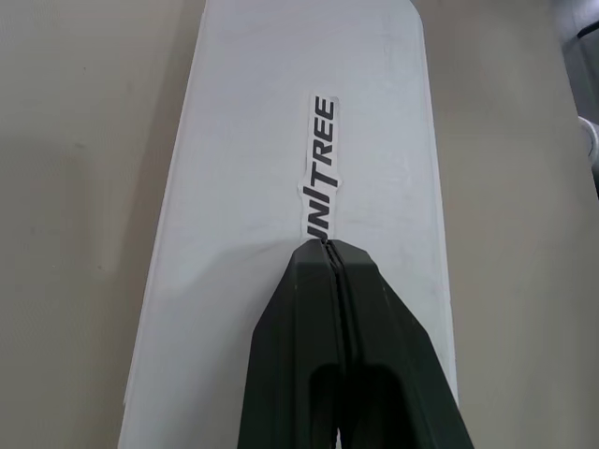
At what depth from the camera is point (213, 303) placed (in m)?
0.089

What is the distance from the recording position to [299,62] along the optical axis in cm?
11.9

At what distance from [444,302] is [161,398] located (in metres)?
0.076

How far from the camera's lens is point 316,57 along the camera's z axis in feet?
0.398

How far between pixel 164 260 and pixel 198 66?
2.46 inches

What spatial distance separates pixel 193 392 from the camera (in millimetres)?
80

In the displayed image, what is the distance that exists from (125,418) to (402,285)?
0.245ft

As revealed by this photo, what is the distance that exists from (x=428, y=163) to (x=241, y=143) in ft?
0.199

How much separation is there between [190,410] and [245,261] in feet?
0.120

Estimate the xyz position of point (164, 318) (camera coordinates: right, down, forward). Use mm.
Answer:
(-31, 21, 85)

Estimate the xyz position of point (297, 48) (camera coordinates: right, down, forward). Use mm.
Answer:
(0, -60, 121)

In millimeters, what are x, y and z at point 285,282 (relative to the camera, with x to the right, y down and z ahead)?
(-2, 10, 72)

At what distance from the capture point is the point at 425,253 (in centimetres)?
10.7

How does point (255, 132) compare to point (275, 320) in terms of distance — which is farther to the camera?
point (255, 132)

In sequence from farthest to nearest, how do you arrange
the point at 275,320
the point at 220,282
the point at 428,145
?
the point at 428,145 > the point at 220,282 > the point at 275,320

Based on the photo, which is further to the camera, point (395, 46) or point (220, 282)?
point (395, 46)

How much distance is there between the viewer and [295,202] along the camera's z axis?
4.04 inches

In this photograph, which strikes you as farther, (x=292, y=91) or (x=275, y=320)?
(x=292, y=91)

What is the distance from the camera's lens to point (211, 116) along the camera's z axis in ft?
0.352

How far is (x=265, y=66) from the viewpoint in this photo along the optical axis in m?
0.116

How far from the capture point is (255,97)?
0.112m

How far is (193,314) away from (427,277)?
65 millimetres

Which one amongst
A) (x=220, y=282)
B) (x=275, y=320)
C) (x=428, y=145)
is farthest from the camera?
(x=428, y=145)
